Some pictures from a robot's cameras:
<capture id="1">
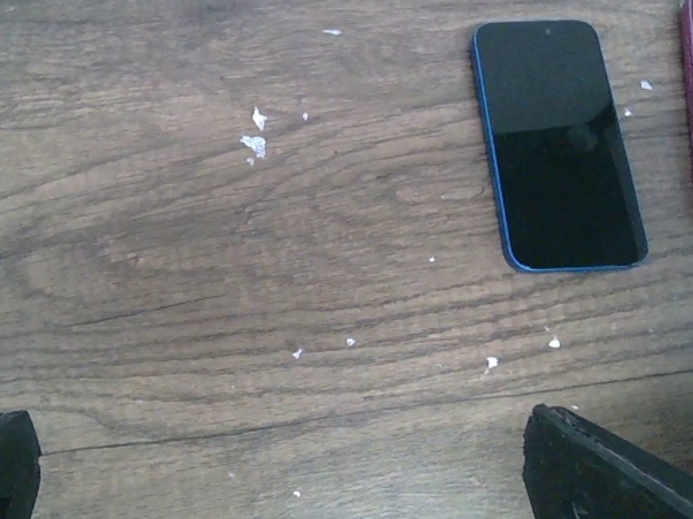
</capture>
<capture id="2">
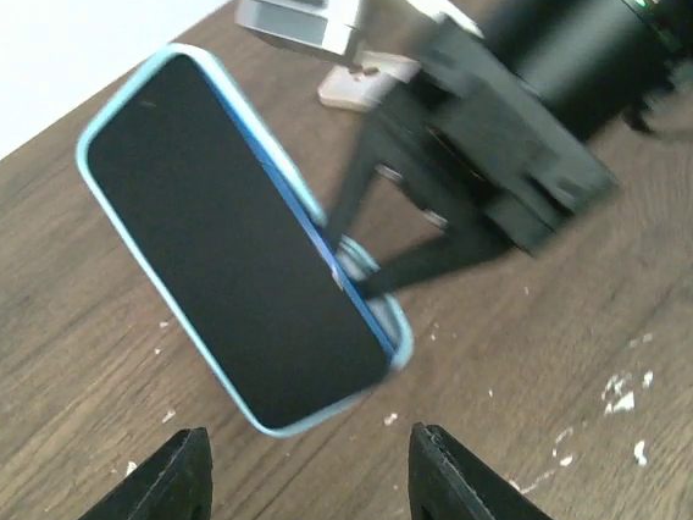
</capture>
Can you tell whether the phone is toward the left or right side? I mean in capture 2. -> left
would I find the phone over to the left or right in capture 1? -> right
